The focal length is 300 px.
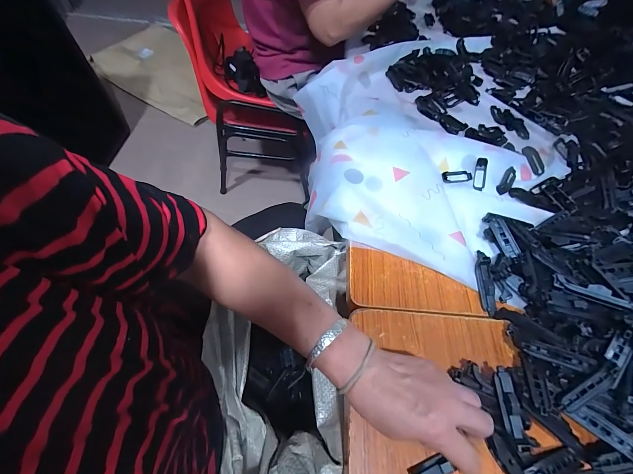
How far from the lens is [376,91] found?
598 mm

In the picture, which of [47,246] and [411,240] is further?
[411,240]

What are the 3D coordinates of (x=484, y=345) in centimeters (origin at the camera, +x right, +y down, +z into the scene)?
(20.6, 13.3, 36.4)

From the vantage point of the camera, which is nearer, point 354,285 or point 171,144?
point 354,285

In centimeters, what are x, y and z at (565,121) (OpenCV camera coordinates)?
(47.2, -21.8, 56.3)

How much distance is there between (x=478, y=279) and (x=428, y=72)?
451mm

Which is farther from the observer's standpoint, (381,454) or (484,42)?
(484,42)

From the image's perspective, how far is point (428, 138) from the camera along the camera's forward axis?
19.88 inches

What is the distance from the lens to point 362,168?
482 millimetres

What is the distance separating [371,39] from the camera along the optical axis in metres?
0.713

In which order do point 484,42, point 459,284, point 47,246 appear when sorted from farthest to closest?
point 484,42
point 459,284
point 47,246

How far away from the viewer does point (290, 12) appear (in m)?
0.618

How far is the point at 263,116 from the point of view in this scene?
2.906ft

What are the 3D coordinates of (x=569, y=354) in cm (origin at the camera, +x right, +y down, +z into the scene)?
(27.2, 12.7, 31.9)

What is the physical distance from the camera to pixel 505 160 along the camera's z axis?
491 millimetres

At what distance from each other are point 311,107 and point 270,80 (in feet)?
0.900

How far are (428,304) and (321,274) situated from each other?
188mm

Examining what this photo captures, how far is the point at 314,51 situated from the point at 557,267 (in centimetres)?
65.4

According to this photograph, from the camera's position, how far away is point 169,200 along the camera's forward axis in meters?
0.280

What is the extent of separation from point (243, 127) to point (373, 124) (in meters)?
0.541

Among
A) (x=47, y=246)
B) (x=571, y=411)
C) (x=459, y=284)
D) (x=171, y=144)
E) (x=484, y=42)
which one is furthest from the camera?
(x=171, y=144)

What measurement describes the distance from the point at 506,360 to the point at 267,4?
2.641ft

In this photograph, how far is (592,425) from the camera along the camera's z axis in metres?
0.293
